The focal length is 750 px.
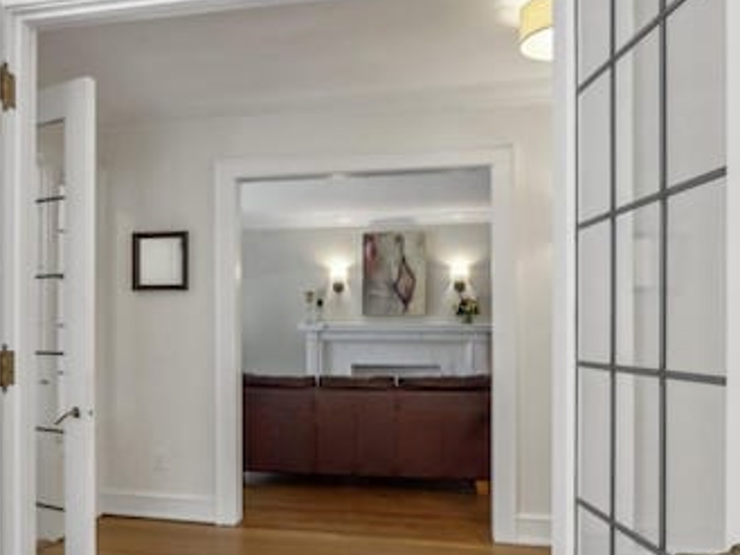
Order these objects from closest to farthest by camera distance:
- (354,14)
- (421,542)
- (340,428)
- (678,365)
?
(678,365)
(354,14)
(421,542)
(340,428)

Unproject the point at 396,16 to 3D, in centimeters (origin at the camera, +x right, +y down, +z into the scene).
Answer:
(10, -116, 347)

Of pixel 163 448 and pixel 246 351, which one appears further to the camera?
pixel 246 351

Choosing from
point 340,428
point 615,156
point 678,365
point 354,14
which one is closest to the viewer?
point 678,365

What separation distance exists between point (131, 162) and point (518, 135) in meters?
2.48

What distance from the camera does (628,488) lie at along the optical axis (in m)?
1.49

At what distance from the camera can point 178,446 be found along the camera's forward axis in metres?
4.70

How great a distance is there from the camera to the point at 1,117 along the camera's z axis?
2055 mm

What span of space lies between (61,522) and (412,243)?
7.69 metres

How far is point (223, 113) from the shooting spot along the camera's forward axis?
476 cm

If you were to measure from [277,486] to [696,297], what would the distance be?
4.84 m

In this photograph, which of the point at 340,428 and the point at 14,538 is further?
the point at 340,428

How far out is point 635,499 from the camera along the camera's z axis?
147cm

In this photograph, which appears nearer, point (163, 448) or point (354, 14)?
point (354, 14)

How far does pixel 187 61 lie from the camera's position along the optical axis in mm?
3921

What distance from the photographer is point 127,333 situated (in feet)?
15.8

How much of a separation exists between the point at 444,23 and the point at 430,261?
6.70 m

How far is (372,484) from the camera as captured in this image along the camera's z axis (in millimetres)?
5867

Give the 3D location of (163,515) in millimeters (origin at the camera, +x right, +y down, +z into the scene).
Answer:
(-1350, 1554, 4650)

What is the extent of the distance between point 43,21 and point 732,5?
72.3 inches

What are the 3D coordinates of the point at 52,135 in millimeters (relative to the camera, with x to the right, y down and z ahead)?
(-1272, -567, 2899)

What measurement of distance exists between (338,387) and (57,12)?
3.89m

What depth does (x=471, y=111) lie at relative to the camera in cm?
458
